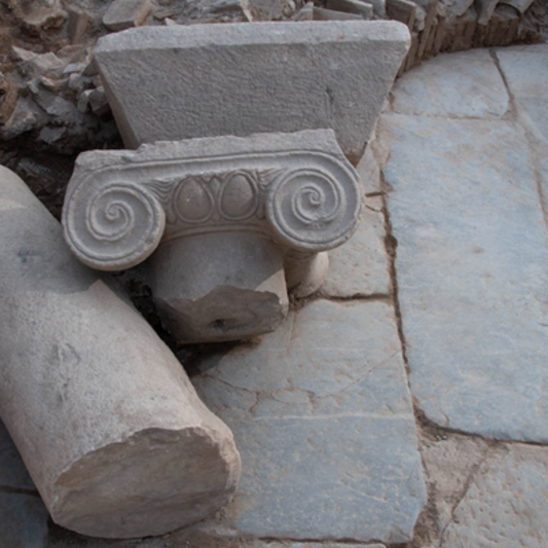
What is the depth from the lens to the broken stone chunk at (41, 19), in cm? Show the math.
Opposite edges: (21, 28), (65, 11)
True size across the line of sight ≈ 23.7 cm
Size in the image = √((65 − 21)² + (28 − 11)²) = 47 px
Focal length ≈ 640 px
Distance = focal length × true size / size in the image = 640 × 23.7 / 47 = 322.7 cm
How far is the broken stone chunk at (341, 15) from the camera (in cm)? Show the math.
Opposite edges: (312, 16), (363, 17)
True size across the line of sight ≈ 26.2 cm
Size in the image = √((363 − 312)² + (17 − 16)²) = 51 px
Distance = focal length × true size / size in the image = 640 × 26.2 / 51 = 328.8 cm
